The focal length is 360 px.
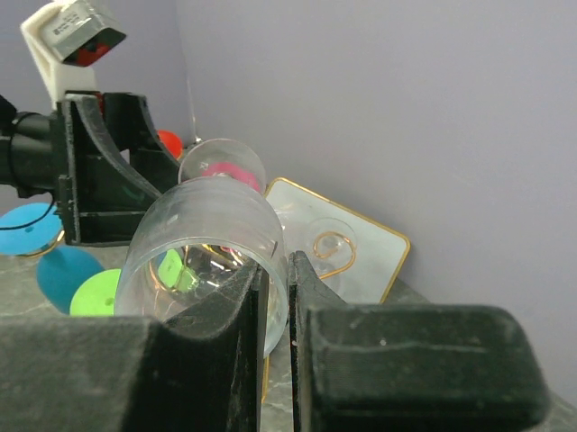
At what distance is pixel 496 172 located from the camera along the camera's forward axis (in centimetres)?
49.6

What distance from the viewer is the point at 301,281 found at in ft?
0.34

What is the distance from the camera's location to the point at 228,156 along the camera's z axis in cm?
27.1

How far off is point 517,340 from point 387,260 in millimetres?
648

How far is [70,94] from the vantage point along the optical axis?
230 millimetres

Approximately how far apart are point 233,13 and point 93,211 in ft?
1.86

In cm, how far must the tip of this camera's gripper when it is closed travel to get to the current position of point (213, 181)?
5.4

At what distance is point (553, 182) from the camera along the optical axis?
450 millimetres

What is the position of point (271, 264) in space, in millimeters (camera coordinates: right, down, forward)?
(-8, 17, 122)

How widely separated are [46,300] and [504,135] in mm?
808

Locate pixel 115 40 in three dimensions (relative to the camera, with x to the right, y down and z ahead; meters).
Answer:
(-0.131, -0.127, 0.256)

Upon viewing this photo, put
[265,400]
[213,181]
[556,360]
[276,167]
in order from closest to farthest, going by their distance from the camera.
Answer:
[265,400]
[213,181]
[556,360]
[276,167]

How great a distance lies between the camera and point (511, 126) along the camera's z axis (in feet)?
1.48

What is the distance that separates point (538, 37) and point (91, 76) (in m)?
0.45

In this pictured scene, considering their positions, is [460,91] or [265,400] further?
[460,91]

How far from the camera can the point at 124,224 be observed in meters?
0.25

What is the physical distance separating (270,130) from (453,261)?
1.503ft

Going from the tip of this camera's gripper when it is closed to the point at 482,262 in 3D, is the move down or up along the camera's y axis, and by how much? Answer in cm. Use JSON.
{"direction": "down", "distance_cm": 6.6}

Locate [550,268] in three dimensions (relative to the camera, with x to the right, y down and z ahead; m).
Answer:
(0.375, 0.081, 0.515)

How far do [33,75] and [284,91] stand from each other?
44.8 centimetres

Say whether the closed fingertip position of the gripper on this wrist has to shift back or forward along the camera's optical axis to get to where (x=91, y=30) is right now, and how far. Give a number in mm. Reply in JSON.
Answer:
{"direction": "forward", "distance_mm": 83}

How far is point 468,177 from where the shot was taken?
20.89 inches

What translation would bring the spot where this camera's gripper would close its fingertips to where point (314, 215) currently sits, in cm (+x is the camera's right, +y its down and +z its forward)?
(4.0, -1.3, 54.9)

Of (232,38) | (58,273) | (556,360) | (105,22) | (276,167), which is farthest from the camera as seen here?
(276,167)

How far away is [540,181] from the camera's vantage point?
46.0 cm

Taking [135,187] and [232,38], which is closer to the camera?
[135,187]

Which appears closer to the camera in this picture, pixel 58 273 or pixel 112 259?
pixel 58 273
